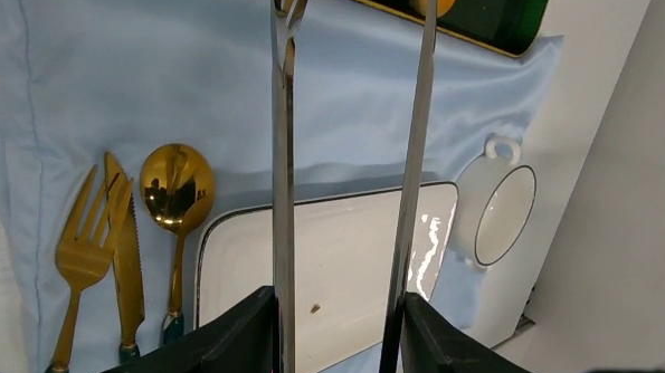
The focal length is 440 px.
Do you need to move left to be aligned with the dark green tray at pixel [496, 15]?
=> nope
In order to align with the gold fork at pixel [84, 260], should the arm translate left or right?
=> left
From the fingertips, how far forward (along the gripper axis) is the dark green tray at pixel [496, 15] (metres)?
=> roughly 0.312 metres
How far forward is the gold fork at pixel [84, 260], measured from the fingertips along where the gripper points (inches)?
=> roughly 1.9 inches
